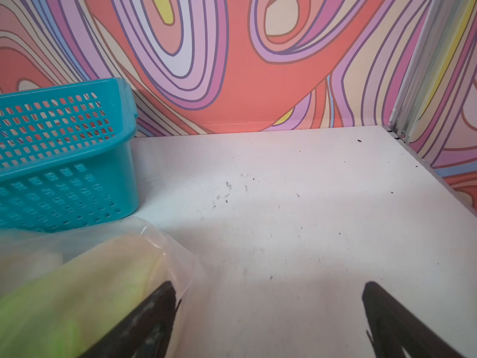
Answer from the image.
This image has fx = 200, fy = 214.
Operator: State whether the blue plastic basket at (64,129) appears left or right of the gripper.
Robot: Left
Operator: Where along the depth axis is the blue plastic basket, counting from the camera? I need it in m.
Robot: 0.34 meters
